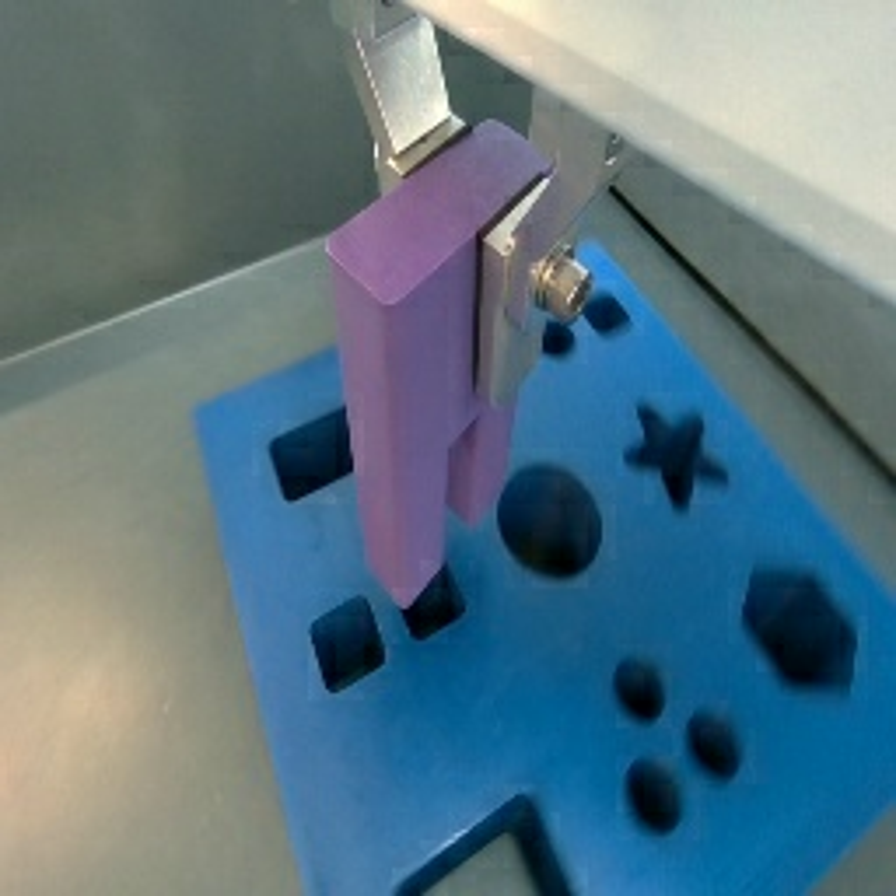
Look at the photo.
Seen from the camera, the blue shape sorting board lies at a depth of 19.6 centimetres.
